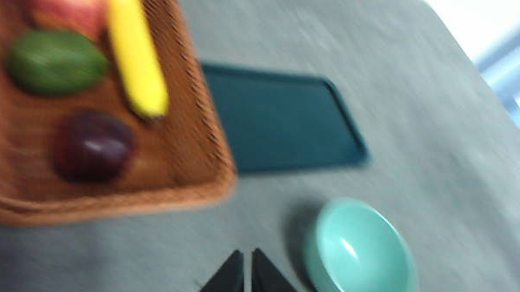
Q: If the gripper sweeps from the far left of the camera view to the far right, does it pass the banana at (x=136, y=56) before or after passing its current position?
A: Before
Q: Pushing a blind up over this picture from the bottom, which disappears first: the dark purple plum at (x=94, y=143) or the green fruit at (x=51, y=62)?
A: The dark purple plum
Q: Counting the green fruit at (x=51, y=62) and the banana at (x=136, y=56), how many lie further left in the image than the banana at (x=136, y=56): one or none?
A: One
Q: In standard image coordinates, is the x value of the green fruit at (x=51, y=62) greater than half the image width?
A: No
